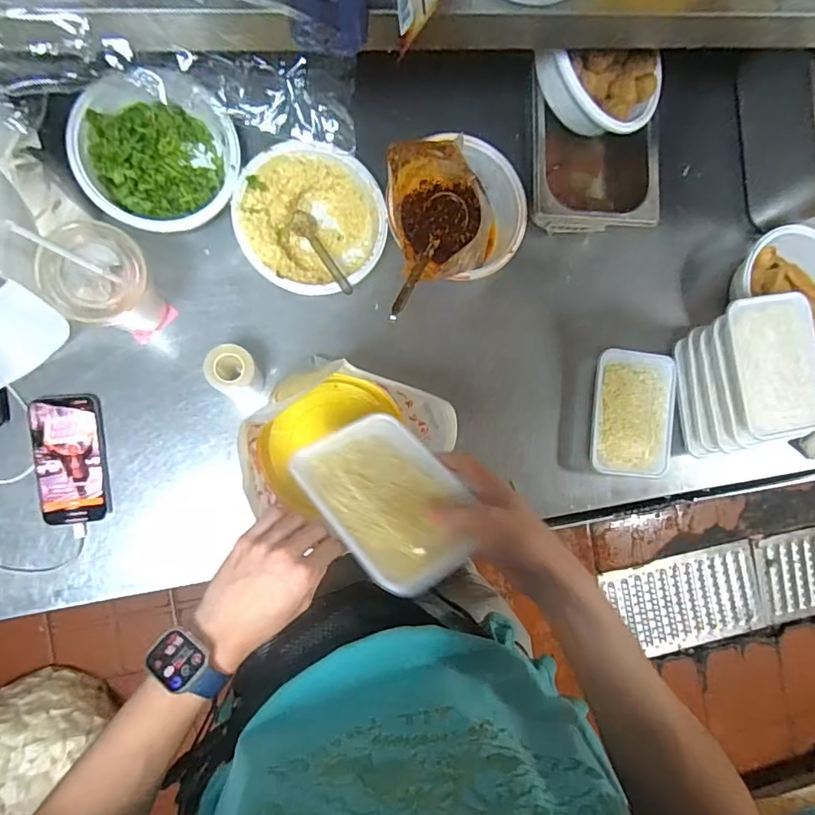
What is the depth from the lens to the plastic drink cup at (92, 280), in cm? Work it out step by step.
Opposite edges: (9, 226), (173, 321)
Real span parallel to the image plane ~ 19.9 cm
Span in pixels = sqrt((173 - 9)**2 + (321 - 226)**2) = 190 px
Focal length ~ 510 px
Distance from the camera = focal length * real span / span in pixels = 510 * 19.9 / 190 = 53.4 cm
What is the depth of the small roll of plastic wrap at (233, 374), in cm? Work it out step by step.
Opposite edges: (203, 373), (261, 373)
Real span parallel to the image plane ~ 6.7 cm
Span in pixels = 261 - 203 = 58 px
Distance from the camera = focal length * real span / span in pixels = 510 * 6.7 / 58 = 58.9 cm
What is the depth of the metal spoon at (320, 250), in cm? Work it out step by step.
Opposite edges: (293, 212), (353, 289)
Real span parallel to the image plane ~ 11.5 cm
Span in pixels = sqrt((353 - 293)**2 + (289 - 212)**2) = 98 px
Distance from the camera = focal length * real span / span in pixels = 510 * 11.5 / 98 = 59.8 cm
